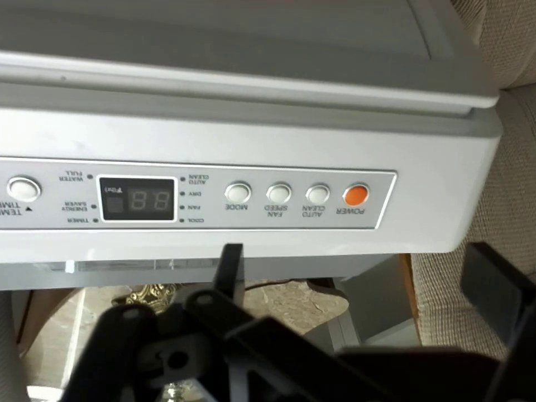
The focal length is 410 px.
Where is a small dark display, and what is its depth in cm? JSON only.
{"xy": [138, 199], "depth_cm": 23.4}
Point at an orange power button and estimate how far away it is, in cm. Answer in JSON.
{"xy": [356, 193], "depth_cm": 26.4}
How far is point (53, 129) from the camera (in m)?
0.201
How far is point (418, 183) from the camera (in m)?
0.272
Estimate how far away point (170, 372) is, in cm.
11.4
